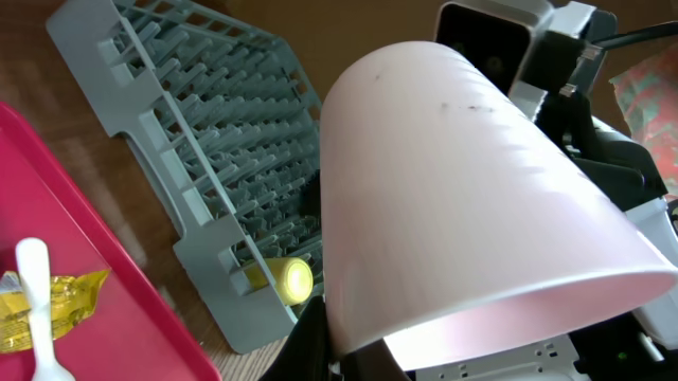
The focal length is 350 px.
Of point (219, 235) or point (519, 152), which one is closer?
point (519, 152)

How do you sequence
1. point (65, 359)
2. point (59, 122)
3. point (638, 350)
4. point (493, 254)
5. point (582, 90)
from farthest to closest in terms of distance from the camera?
point (59, 122), point (638, 350), point (65, 359), point (582, 90), point (493, 254)

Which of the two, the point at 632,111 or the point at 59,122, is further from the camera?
the point at 632,111

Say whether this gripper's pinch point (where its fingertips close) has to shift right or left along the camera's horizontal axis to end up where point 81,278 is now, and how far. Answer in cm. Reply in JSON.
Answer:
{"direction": "left", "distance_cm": 23.8}

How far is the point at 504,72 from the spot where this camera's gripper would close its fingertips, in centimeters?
13.0

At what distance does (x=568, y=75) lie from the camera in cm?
15.1

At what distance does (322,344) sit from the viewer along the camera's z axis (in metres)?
0.07

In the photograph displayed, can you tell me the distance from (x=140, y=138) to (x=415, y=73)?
0.39m

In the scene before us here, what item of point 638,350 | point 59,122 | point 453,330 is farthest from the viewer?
point 59,122

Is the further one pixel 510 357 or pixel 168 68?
pixel 168 68

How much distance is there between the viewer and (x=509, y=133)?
8.5 centimetres

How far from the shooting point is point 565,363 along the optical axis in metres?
0.36

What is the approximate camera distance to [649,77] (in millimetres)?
2021

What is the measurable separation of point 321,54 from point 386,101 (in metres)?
0.81

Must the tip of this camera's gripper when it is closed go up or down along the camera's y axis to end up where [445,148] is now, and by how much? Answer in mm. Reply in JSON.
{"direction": "up", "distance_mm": 44}

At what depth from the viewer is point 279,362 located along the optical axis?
6.0 centimetres

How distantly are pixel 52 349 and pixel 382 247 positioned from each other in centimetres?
33.6

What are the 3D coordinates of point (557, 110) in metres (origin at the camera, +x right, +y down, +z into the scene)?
(0.151, -0.056, 0.235)

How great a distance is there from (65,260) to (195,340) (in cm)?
15.1

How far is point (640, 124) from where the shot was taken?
2.09 metres

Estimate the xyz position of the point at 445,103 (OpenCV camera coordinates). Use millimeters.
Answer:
(29, -24, 95)

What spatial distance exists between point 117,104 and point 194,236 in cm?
18.1

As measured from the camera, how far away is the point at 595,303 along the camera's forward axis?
0.315ft

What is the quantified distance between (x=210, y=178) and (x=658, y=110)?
2694 millimetres

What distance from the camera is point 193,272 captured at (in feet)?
1.38

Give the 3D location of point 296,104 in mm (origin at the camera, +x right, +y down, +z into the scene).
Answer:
(-95, -192, 754)

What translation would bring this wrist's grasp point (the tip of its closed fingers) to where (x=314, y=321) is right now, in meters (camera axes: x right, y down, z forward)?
(-0.005, -0.005, -0.019)
